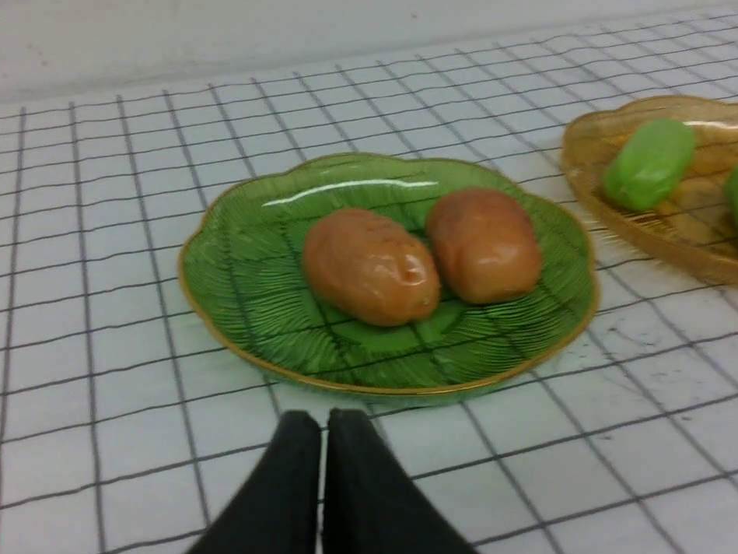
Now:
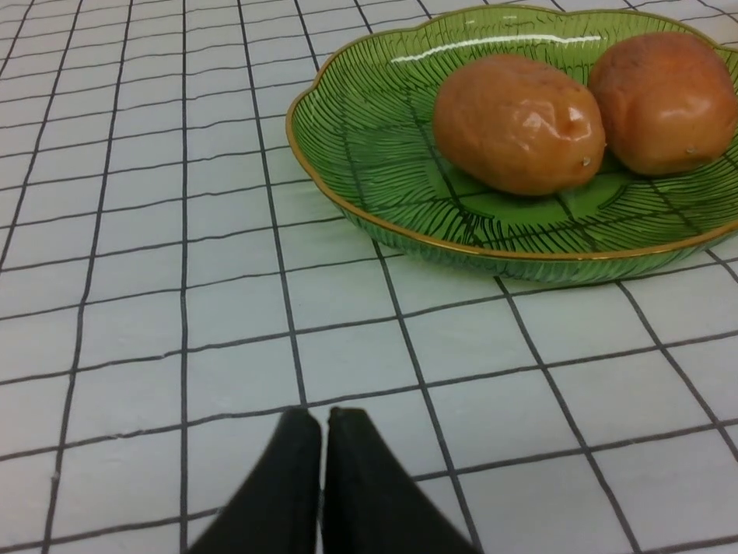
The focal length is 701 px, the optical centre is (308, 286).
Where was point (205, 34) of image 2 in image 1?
[97, 164]
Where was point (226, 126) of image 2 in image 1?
[123, 258]
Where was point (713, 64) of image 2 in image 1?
[516, 218]
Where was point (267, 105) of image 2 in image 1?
[160, 236]
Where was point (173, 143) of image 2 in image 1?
[73, 276]
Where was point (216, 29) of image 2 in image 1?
[107, 158]
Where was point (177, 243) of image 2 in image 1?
[84, 377]
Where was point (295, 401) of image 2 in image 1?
[200, 523]
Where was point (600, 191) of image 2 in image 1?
[443, 316]
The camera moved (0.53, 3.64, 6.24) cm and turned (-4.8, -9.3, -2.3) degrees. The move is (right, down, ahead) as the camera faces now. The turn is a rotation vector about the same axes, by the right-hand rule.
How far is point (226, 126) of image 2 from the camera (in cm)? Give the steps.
Same point in image 1: (123, 258)
Lens distortion: small
With the camera's turn undone = (123, 258) rotated by (4.8, 9.3, 2.3) degrees = (242, 195)
Parallax in y = 195 - 126 = 69 px
Pixels from centre = 195 - 286 = -91 px
Depth = (focal length * move down - pixels from centre * move ahead) / parallax = (701 * 3.64 - (-91) * 6.24) / 69 = (2551.64 - (-567.84)) / 69 = 3119.48 / 69 = 45.2 cm
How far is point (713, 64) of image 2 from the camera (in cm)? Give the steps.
Same point in image 1: (516, 218)
Lens distortion: small
With the camera's turn undone = (516, 218) rotated by (4.8, 9.3, 2.3) degrees = (655, 163)
Parallax in y = 163 - 64 = 99 px
Pixels from centre = 163 - 286 = -123 px
Depth = (focal length * move down - pixels from centre * move ahead) / parallax = (701 * 3.64 - (-123) * 6.24) / 99 = (2551.64 - (-767.52)) / 99 = 3319.16 / 99 = 33.5 cm
